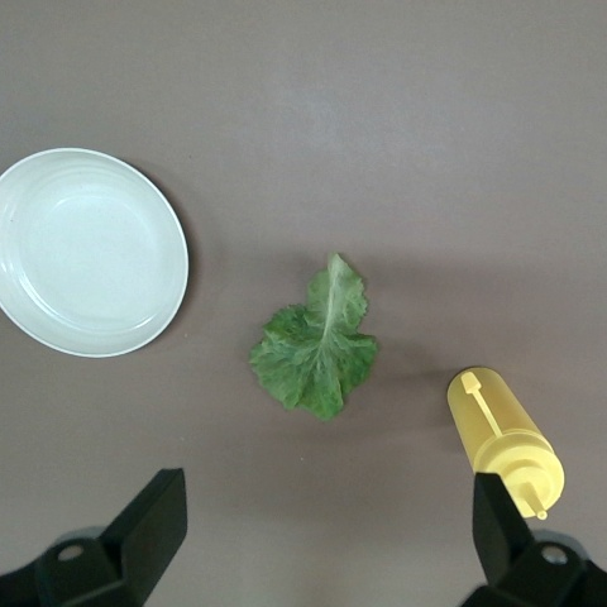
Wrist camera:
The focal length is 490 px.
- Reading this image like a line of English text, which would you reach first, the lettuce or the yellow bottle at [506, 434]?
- The lettuce.
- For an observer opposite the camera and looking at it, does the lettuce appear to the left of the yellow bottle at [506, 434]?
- No.
